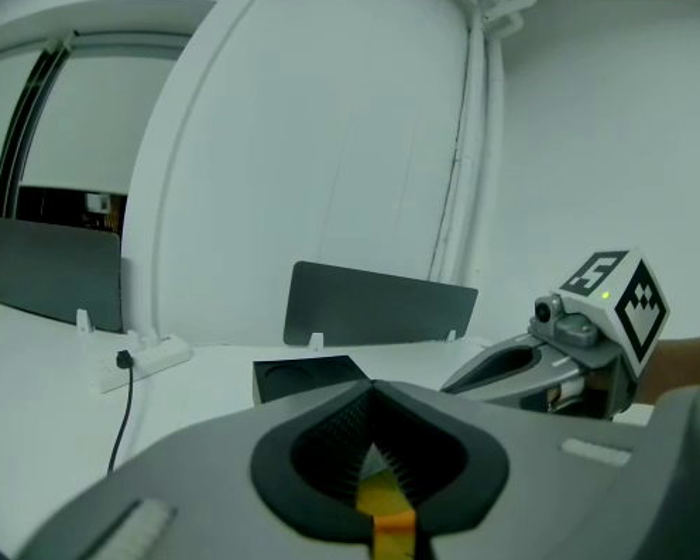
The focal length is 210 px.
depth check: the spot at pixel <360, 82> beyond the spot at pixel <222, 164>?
yes
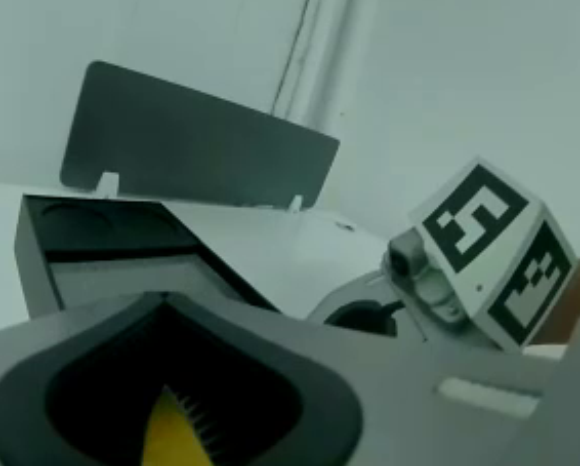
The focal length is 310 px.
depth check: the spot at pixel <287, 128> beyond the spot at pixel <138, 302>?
yes
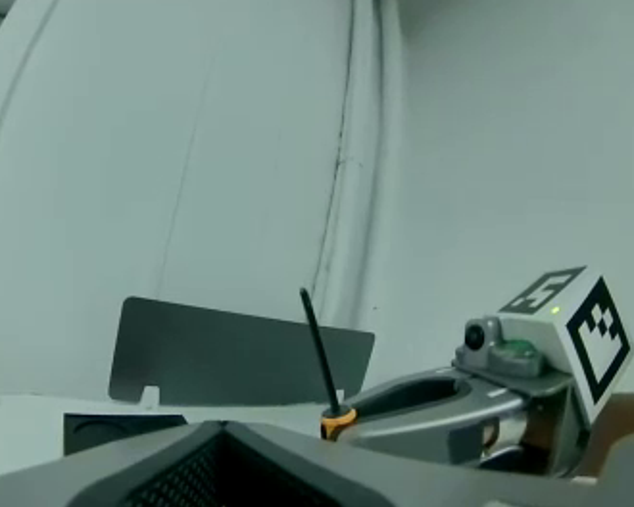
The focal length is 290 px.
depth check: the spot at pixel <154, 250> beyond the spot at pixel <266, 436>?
yes
